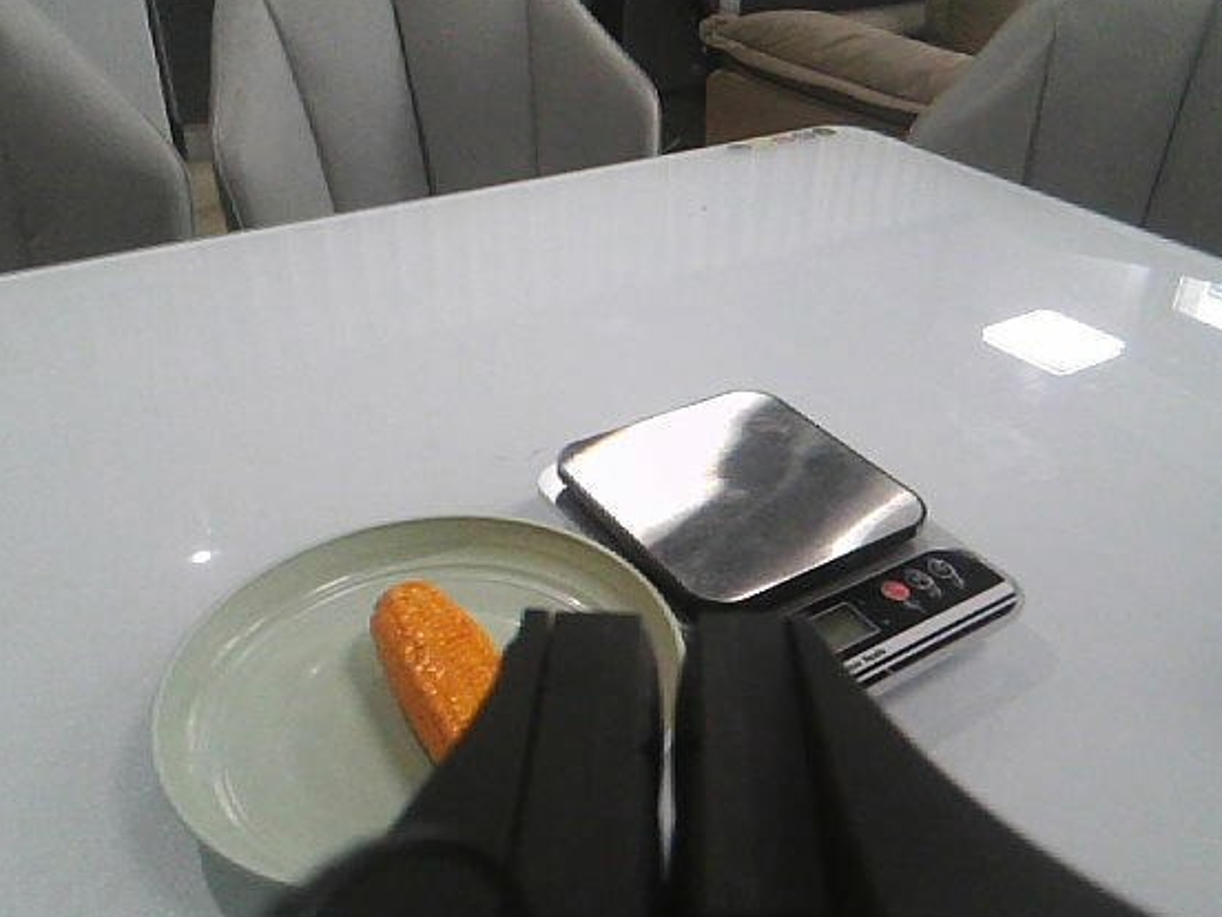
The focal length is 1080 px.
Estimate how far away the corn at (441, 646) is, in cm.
38.4
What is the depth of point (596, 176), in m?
1.00
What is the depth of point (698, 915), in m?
0.07
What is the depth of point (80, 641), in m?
0.46
